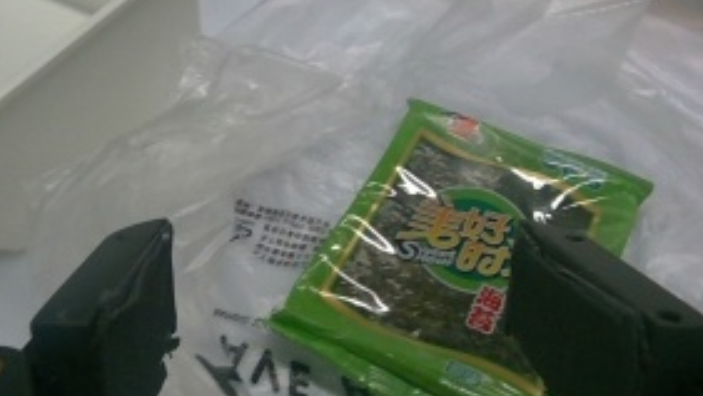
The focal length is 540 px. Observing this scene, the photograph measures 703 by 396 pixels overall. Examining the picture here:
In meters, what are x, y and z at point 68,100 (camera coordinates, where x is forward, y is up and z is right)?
(0.216, 0.041, -0.117)

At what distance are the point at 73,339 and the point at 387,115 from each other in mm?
227

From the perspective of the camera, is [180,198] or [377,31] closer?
[180,198]

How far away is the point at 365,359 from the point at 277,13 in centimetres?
15.5

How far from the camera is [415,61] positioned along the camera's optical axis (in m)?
0.26

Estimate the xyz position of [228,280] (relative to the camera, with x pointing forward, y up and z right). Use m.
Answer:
(0.227, -0.035, -0.053)

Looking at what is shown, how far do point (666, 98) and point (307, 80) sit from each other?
0.14 meters

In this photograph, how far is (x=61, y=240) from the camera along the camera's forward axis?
17.3 cm

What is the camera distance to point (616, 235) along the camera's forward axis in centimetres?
22.9

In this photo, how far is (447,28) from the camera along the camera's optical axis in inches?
9.70

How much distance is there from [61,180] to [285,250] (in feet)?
0.33

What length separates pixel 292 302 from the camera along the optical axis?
0.667ft

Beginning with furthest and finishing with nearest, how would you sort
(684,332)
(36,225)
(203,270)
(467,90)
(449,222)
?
(467,90) > (449,222) > (203,270) > (36,225) > (684,332)

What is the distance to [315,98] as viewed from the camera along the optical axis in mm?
231

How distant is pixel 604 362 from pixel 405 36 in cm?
20.9

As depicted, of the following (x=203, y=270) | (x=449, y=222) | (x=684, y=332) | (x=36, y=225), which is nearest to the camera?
(x=684, y=332)

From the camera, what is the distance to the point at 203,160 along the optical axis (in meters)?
0.21

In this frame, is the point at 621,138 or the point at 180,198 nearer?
the point at 180,198

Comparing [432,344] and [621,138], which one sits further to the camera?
[621,138]

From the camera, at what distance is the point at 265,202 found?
25.3 centimetres

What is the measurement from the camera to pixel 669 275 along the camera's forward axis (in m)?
0.23

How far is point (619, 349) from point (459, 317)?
134 millimetres

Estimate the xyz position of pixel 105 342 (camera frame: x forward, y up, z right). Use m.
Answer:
(0.065, -0.018, -0.031)
